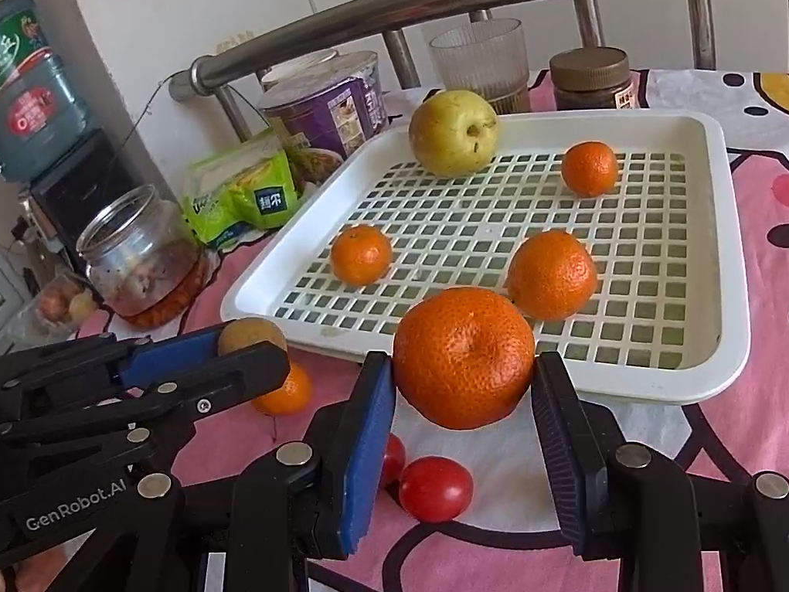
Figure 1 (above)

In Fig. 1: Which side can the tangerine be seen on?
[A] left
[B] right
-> [B]
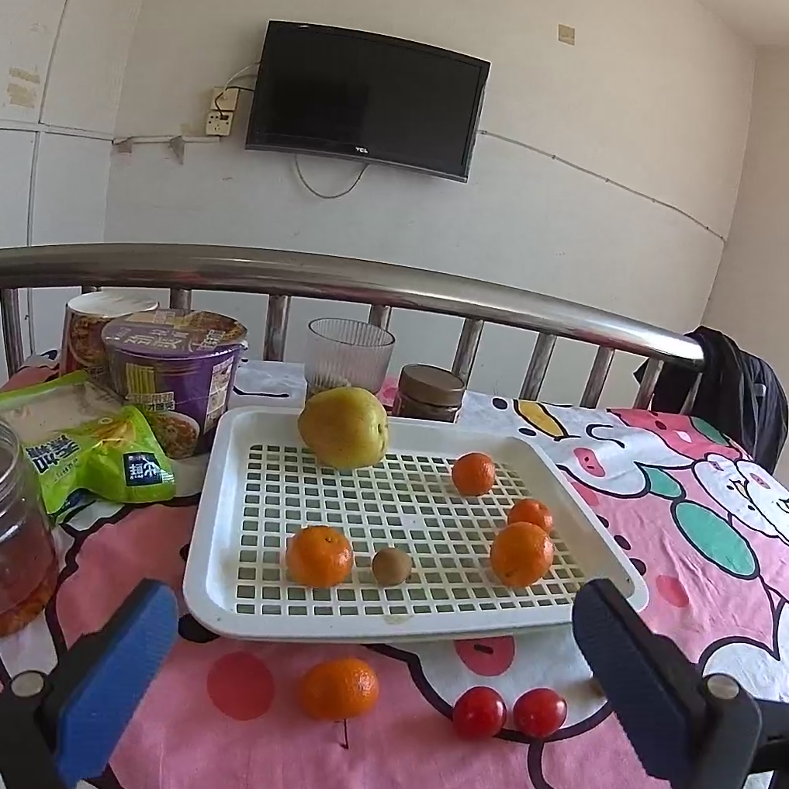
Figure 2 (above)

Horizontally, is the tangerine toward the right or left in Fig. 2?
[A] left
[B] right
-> [B]
